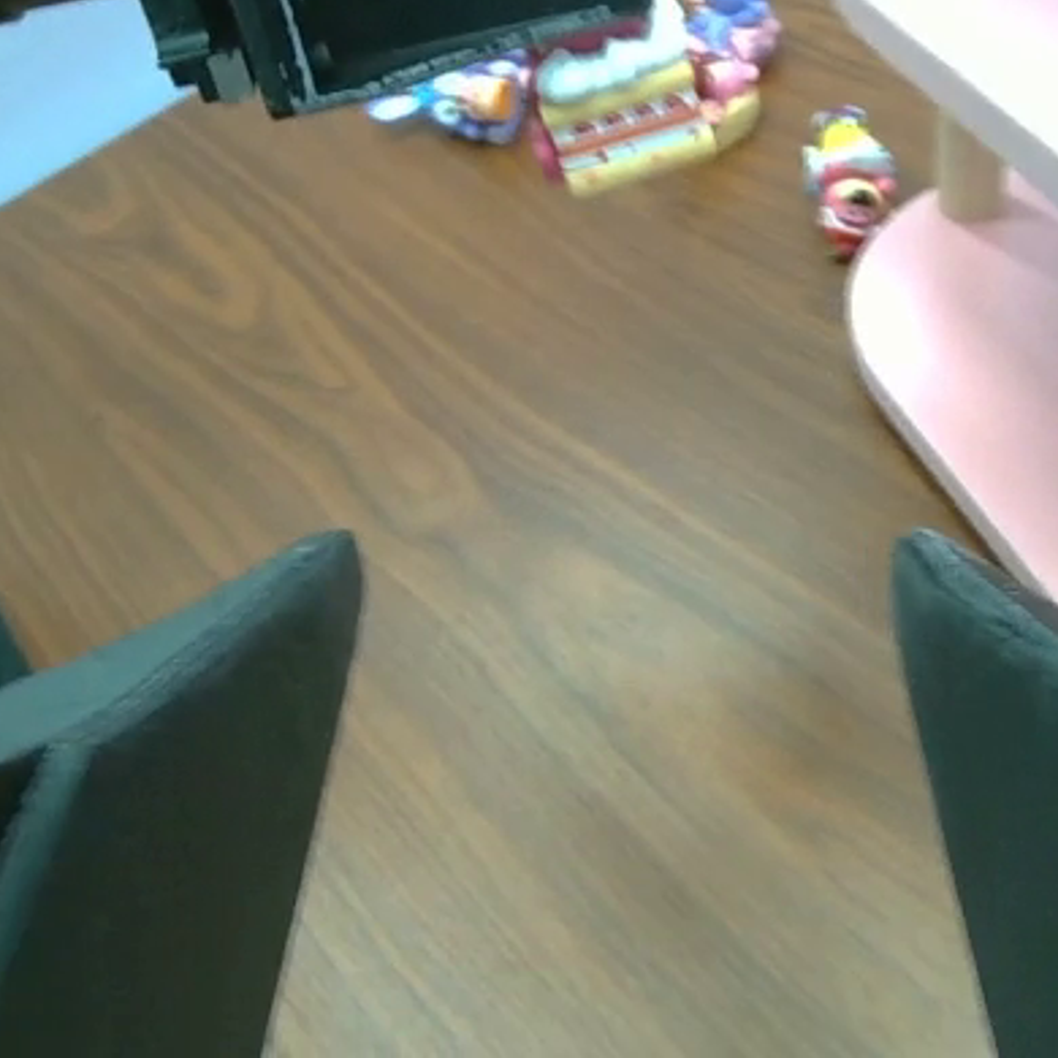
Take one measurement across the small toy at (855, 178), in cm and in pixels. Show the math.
True span ≈ 4.2 cm
Endpoints: (810, 195), (894, 164)
Apparent span = √((894 − 810)² + (195 − 164)²) = 90 px
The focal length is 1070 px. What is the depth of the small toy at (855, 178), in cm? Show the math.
Distance from the camera = focal length × true span ÷ apparent span = 1070 × 4.2 ÷ 90 = 49.9 cm
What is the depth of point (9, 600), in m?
0.474
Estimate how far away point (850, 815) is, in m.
0.349
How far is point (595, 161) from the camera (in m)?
0.256
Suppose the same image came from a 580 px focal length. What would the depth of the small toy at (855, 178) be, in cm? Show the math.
Distance from the camera = focal length × true span ÷ apparent span = 580 × 4.2 ÷ 90 = 27.1 cm
